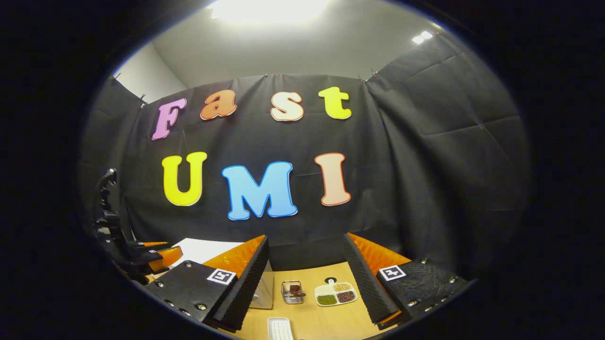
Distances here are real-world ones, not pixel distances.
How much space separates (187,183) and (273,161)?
48.0 centimetres

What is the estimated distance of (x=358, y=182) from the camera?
31.52 inches

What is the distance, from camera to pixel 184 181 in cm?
60.3

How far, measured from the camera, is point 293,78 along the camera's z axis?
0.828m

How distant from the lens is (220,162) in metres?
0.669

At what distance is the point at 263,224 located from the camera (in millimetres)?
675

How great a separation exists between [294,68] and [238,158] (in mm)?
1119

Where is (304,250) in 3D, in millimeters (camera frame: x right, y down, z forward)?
(5, 445, 677)

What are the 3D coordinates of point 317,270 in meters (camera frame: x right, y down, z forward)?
(0.072, 0.546, 0.598)

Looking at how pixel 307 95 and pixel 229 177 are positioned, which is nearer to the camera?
pixel 229 177

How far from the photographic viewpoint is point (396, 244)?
2.202 ft

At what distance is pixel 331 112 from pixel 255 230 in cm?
84.4

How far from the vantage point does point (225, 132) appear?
687 millimetres

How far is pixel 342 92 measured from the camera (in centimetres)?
86.2

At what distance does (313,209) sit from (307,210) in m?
0.029

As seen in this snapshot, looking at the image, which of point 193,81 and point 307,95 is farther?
point 193,81
